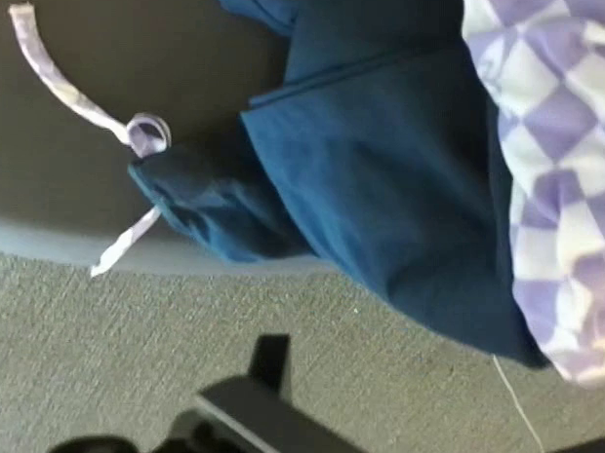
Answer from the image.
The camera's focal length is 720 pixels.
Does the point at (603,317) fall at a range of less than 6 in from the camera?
No
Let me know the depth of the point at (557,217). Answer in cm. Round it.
21 cm
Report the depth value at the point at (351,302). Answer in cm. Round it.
138 cm
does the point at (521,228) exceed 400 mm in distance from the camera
No
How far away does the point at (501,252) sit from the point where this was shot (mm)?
230 mm
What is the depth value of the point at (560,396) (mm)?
1570 mm
